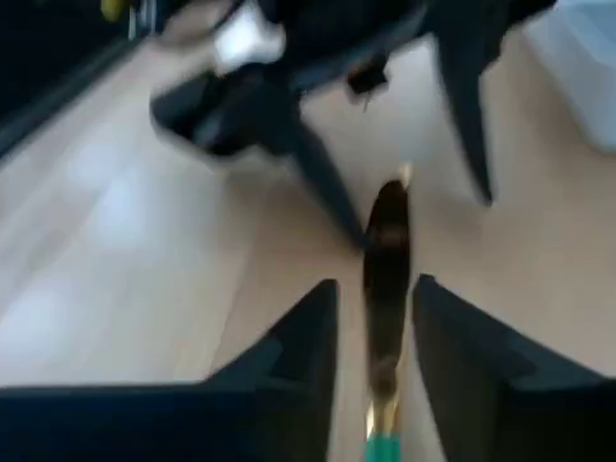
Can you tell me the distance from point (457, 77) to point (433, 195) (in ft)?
0.167

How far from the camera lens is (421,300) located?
90 mm

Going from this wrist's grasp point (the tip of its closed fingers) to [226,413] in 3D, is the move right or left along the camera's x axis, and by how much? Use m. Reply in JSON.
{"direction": "left", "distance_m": 0.025}

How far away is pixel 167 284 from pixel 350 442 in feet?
0.321

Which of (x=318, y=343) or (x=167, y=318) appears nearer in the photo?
(x=318, y=343)

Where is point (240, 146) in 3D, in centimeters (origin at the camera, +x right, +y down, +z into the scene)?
(-3.5, -4.4, 22.0)

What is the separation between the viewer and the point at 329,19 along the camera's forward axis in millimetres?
170

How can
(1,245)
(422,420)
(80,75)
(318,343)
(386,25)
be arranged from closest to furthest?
(318,343), (422,420), (386,25), (1,245), (80,75)

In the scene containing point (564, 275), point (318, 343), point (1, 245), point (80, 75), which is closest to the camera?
point (318, 343)

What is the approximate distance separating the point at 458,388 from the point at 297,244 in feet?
0.373

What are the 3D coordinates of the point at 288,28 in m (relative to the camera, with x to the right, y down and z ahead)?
(-0.008, -0.085, 0.175)

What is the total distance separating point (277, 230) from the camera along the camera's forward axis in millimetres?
187

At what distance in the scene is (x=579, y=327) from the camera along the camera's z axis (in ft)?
0.421

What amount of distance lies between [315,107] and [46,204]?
0.162m

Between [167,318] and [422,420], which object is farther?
[167,318]

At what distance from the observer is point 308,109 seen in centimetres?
26.5

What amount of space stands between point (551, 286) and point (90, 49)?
1.435 ft

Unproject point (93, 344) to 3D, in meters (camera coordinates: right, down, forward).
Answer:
(-0.079, 0.042, 0.160)

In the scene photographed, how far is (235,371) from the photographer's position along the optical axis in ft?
0.203

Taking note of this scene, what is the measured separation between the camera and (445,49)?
163 mm

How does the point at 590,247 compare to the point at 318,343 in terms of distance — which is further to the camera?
the point at 590,247

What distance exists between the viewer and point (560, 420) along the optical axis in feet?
0.148

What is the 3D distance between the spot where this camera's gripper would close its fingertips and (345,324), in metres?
0.040

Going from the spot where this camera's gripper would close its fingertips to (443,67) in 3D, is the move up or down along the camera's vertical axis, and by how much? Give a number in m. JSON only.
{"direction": "up", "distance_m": 0.085}

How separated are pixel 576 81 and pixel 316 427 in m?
0.229

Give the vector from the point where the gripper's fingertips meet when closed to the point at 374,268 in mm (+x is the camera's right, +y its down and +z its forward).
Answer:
(8, -4, 53)

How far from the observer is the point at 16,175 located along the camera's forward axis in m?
0.264
